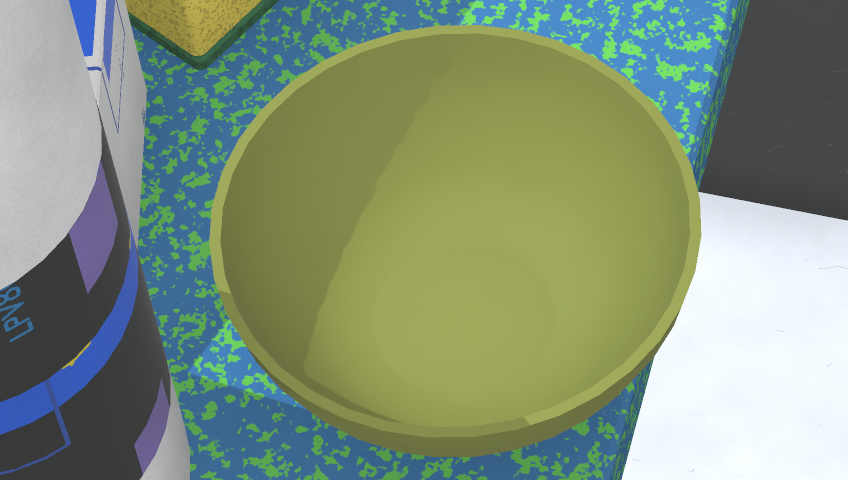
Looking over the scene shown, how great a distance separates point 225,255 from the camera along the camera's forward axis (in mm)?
746

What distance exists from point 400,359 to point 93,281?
0.149 m

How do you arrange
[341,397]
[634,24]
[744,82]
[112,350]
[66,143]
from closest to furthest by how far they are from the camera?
1. [66,143]
2. [112,350]
3. [341,397]
4. [634,24]
5. [744,82]

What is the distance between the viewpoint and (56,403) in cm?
66.4

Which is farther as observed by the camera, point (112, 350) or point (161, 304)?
point (161, 304)

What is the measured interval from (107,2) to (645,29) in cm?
16.9

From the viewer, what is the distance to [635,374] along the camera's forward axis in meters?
0.723

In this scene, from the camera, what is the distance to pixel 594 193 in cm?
78.6

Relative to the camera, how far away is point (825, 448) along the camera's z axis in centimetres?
147.5

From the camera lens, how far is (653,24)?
84.0cm

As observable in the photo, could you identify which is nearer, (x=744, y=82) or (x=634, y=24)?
(x=634, y=24)

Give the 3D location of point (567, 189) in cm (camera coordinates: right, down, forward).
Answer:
(4.1, -1.4, 79.1)

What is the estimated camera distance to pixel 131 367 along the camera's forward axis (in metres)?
0.688

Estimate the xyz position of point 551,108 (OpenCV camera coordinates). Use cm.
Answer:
(3.6, -3.7, 78.6)

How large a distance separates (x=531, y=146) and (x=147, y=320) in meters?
0.146

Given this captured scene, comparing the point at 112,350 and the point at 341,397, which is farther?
the point at 341,397

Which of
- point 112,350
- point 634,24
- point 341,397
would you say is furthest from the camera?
point 634,24

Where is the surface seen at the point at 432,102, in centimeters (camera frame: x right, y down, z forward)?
(0.2, -3.9, 79.2)

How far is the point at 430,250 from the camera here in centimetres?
79.6

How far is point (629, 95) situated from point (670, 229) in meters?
0.038

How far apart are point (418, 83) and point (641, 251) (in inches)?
3.13

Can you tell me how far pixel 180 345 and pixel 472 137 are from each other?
102 millimetres

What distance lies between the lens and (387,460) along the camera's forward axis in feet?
2.509
